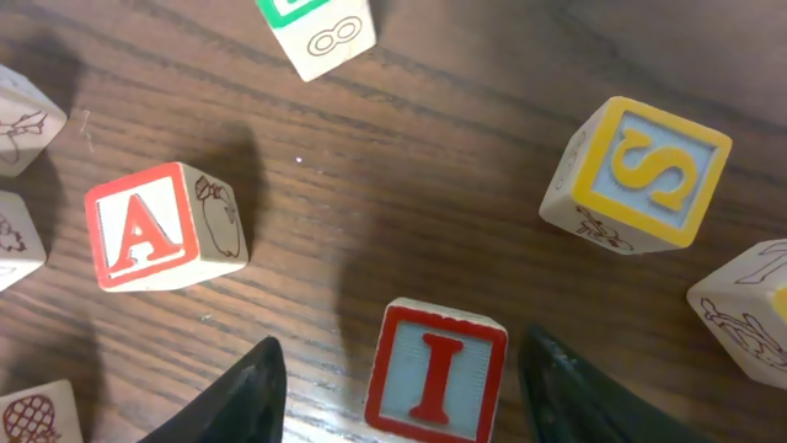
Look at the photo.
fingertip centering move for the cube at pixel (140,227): left: 2.6 inches, up: 1.0 inches
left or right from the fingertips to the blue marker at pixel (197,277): no blue marker in this image
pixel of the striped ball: no striped ball in view
